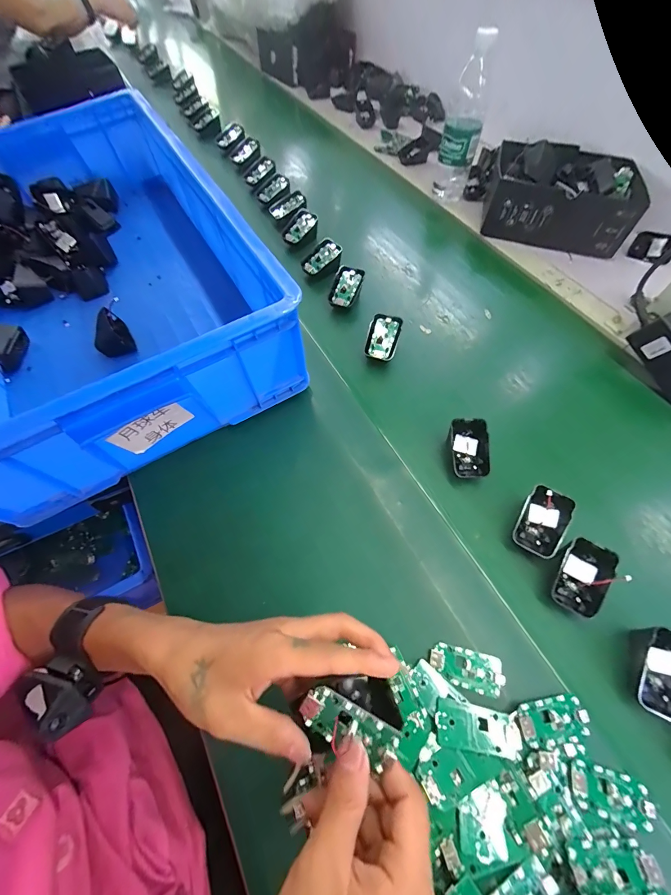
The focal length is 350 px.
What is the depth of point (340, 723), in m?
0.22
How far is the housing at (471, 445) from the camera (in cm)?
40.6
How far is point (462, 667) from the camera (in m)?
0.31
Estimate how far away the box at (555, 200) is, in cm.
63.7
